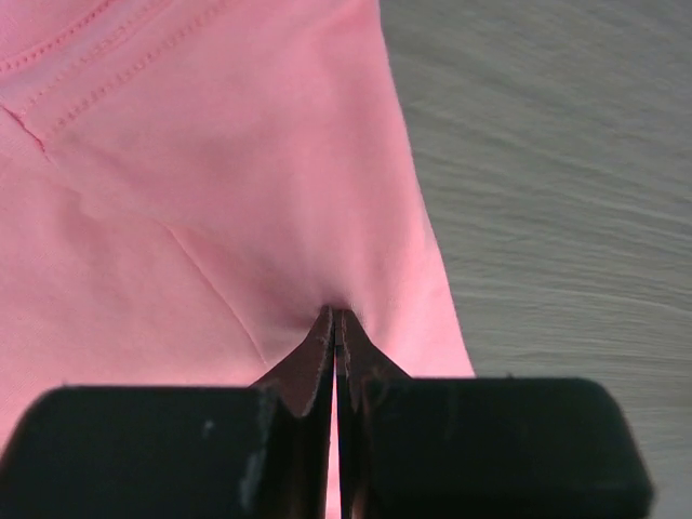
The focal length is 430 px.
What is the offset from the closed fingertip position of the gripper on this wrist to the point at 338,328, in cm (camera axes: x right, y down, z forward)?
(0.1, 0.0, -3.0)

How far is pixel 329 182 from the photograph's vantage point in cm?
13.0

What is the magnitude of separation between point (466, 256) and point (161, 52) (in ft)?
0.39

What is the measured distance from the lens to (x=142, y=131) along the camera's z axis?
0.358 ft

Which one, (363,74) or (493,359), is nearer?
(363,74)

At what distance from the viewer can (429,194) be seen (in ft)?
0.48

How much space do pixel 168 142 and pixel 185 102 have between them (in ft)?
0.04

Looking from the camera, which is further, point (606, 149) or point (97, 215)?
point (606, 149)

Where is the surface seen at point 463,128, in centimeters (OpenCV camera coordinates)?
(3.9, -4.4, 14.0)

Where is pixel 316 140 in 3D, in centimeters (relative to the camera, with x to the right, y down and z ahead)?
(-0.9, -3.6, 12.5)

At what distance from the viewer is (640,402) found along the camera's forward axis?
0.25 metres

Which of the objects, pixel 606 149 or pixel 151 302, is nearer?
pixel 151 302

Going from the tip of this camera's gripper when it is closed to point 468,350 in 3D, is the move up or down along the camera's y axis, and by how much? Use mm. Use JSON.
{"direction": "down", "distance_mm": 20}

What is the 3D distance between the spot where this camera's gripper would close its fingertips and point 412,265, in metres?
0.03

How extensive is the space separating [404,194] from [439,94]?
3.3 centimetres

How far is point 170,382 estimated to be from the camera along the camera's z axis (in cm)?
13.5

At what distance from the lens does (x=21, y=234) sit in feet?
0.35

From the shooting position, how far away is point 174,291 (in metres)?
0.13

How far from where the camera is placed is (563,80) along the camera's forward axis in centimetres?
14.6

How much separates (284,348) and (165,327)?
0.04 m

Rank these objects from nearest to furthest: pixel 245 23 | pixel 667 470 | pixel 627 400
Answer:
pixel 245 23, pixel 627 400, pixel 667 470

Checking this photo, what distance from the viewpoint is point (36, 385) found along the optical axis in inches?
4.74

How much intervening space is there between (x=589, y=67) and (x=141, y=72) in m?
0.14

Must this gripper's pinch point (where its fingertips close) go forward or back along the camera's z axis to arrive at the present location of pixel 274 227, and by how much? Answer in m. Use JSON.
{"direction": "back", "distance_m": 0.020}

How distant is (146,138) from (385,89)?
0.225 feet

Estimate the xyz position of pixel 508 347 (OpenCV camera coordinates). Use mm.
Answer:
(73, 39, 192)

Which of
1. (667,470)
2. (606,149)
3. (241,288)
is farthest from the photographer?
(667,470)
